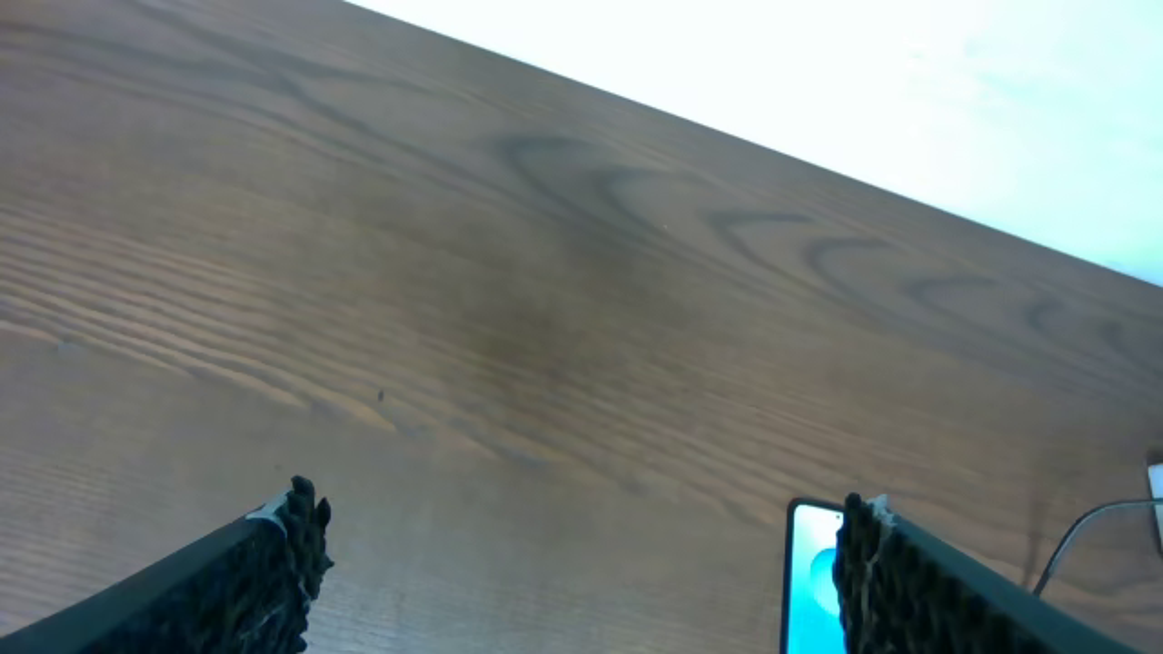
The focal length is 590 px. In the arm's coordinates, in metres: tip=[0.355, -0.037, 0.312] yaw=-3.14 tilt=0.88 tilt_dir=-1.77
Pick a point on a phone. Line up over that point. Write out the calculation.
Phone: pixel (818, 529)
Spot straight below the gripper: (465, 568)
Error right in the image ≈ 0.256 m
Error up in the image ≈ 0.030 m
Image right, in the arm's axes = (cos(yaw), sin(yaw)) = (cos(-3.14), sin(-3.14)) = (-1.000, -0.002)
Image up, in the arm's axes = (-sin(yaw), cos(yaw)) = (0.002, -1.000)
Move = error right × image right + error up × image up = 0.256 × (-1.000, -0.002) + 0.030 × (0.002, -1.000) = (-0.256, -0.031) m
Target = tip + move = (0.355, -0.037) + (-0.256, -0.031) = (0.099, -0.068) m
Distance to move = √((-0.256)² + (-0.031)²) = 0.258 m
Already lined up (within 0.02 m)? 0.258 ≥ 0.02, so no
